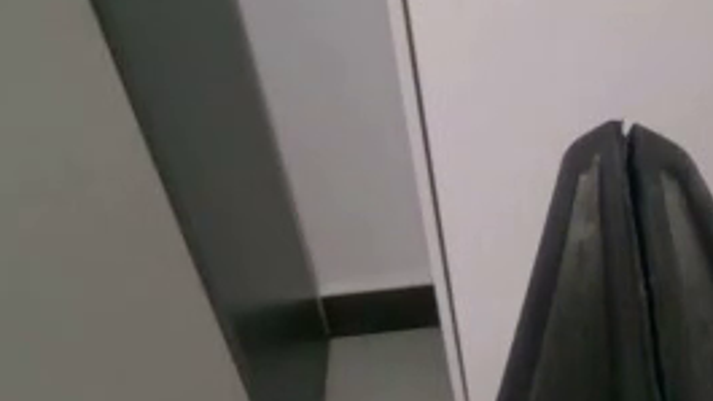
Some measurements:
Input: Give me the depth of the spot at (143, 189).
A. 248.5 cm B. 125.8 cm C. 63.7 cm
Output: C.
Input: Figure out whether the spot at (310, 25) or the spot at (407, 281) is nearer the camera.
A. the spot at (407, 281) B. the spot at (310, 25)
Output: B.
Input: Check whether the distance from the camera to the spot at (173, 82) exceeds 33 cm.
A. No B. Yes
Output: B.
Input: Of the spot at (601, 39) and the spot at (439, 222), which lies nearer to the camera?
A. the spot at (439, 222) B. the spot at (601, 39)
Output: B.
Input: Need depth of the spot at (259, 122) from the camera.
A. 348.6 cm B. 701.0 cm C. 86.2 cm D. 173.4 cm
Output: C.
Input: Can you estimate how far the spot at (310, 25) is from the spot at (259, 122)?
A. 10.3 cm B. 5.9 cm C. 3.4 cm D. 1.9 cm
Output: A.
